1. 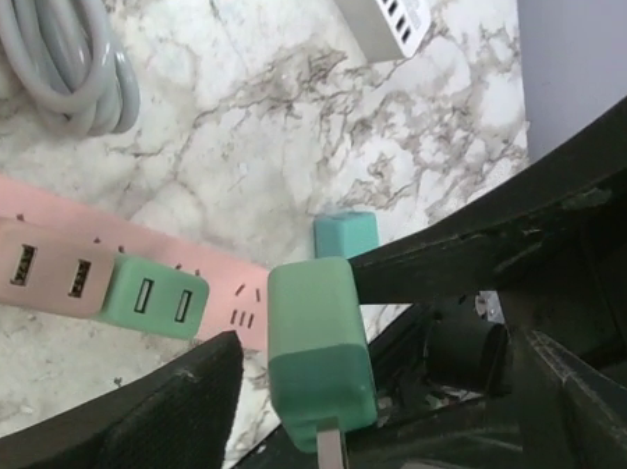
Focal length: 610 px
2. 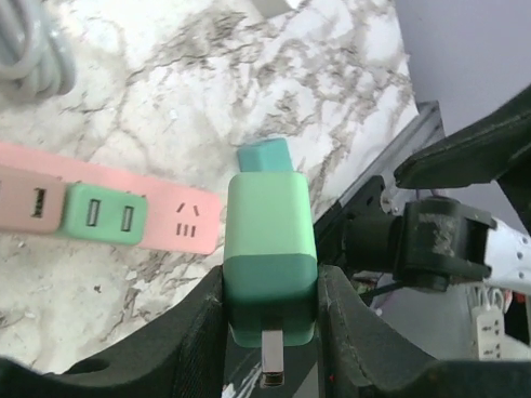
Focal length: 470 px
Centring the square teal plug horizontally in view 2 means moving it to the right.
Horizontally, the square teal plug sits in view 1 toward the left.
